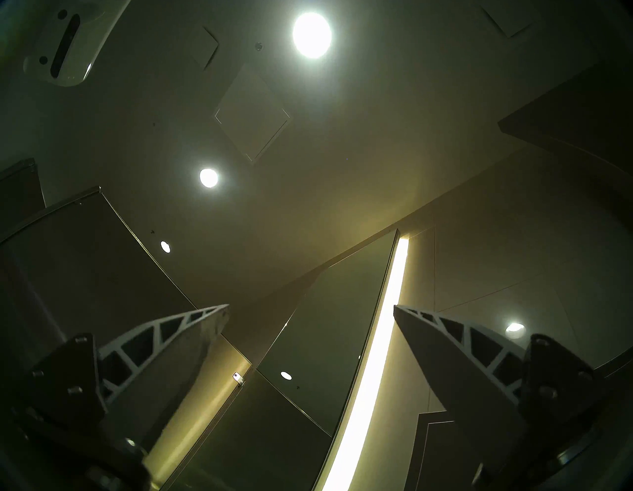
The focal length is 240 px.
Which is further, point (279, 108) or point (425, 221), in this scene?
point (279, 108)

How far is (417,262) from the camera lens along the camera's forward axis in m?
0.94

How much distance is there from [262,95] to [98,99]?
215.7cm

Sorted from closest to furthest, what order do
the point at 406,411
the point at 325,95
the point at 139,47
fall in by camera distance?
the point at 406,411 → the point at 325,95 → the point at 139,47

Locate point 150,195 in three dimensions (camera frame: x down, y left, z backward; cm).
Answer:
(-52.8, 178.0, -249.2)

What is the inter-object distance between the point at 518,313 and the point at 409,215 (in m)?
1.09

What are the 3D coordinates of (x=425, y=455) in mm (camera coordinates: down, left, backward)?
(366, -196, -343)

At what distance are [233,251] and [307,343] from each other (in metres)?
1.70

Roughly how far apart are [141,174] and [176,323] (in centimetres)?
302.3

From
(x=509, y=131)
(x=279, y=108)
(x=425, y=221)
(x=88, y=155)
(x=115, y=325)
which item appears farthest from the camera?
(x=88, y=155)

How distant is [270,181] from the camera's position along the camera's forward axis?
5.911ft

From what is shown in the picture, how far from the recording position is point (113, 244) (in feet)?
3.29

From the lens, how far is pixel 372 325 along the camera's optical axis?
71.1cm

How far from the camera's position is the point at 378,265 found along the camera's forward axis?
1030 millimetres

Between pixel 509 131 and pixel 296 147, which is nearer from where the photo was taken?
pixel 509 131

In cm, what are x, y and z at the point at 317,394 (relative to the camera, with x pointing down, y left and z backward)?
(40.5, -1.5, -61.2)

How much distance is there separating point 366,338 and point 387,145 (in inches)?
43.76

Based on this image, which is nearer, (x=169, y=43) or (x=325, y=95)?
(x=325, y=95)

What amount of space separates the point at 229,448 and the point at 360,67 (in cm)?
175.1

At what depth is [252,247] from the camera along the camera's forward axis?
222.2 cm

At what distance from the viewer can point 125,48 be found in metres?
1.67

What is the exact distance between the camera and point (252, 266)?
7.727 feet

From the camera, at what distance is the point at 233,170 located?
1.89m
